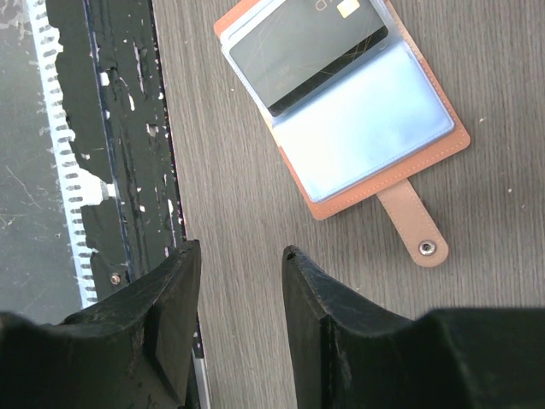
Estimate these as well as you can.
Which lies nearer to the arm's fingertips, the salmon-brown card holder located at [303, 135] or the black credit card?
the salmon-brown card holder
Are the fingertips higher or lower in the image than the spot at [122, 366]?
higher
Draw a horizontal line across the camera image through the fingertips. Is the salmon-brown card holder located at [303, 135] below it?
no
